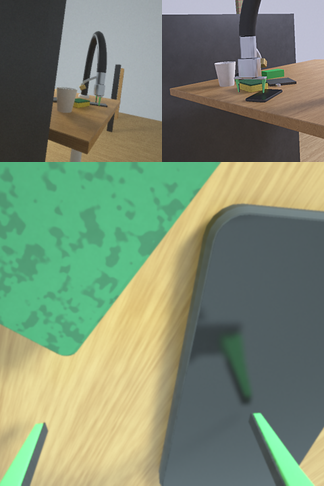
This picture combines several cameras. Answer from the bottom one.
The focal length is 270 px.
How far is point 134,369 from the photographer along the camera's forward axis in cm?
11.0

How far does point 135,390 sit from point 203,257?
64 millimetres

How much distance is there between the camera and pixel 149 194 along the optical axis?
4.9 cm

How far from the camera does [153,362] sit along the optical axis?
108 mm

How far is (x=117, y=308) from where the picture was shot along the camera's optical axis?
95mm

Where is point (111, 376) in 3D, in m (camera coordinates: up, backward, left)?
(-0.022, -0.111, 0.021)

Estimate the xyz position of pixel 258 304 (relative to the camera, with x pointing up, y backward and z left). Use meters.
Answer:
(0.006, -0.088, -0.031)

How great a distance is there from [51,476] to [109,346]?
9.7 cm

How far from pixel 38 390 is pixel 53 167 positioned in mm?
94

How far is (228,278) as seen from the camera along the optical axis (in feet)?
0.272

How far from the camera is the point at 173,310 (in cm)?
9.7

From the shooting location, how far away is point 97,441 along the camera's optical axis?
0.133 m

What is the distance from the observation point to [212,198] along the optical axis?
7.9cm

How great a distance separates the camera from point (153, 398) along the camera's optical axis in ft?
0.391

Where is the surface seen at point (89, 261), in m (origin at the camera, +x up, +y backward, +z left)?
(0.013, -0.055, 0.015)
